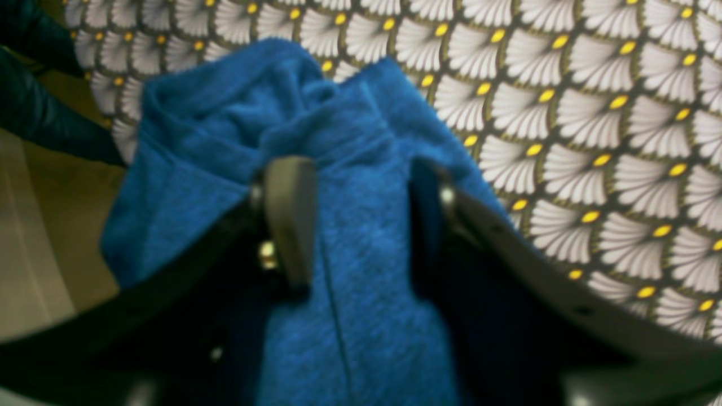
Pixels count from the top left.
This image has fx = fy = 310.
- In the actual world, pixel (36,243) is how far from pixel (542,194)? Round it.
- approx. 62 in
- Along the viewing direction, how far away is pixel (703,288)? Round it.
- approx. 5 in
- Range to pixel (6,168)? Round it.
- approx. 45 in
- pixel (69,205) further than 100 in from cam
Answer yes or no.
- no
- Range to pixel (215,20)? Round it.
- approx. 7 in
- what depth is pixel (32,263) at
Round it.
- approx. 41 in
